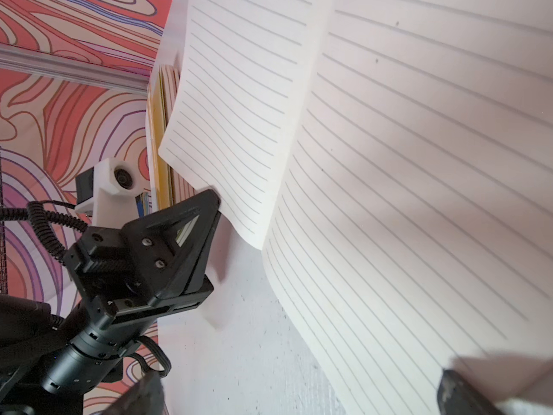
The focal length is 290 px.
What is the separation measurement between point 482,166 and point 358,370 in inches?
3.84

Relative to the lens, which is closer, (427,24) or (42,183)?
(427,24)

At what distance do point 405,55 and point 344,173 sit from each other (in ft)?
0.159

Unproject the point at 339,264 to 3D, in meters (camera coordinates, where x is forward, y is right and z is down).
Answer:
(0.135, 0.031, 0.026)

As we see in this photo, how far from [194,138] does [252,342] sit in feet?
0.566

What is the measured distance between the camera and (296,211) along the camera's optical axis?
0.167 metres

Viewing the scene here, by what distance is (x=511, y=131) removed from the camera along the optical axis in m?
0.074

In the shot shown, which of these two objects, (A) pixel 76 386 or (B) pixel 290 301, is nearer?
(B) pixel 290 301

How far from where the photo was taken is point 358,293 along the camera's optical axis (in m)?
0.126

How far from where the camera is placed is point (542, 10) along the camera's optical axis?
6.8cm

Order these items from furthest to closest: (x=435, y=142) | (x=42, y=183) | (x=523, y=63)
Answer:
(x=42, y=183) > (x=435, y=142) > (x=523, y=63)

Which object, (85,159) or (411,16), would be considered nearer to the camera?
(411,16)

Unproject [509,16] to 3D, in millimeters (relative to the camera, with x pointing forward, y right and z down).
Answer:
(74, 64, -48)

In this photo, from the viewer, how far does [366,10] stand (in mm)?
119

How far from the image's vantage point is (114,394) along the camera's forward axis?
2.400 ft

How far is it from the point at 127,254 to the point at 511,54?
0.850ft

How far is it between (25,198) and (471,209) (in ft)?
2.831

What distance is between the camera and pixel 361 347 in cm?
12.5

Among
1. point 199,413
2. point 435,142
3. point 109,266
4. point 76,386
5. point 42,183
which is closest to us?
point 435,142

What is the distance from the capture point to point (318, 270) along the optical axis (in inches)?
5.90

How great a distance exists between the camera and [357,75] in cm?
12.4

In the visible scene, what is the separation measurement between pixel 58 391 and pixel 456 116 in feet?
1.143

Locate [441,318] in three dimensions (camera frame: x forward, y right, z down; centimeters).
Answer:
(9.3, 5.8, 3.6)
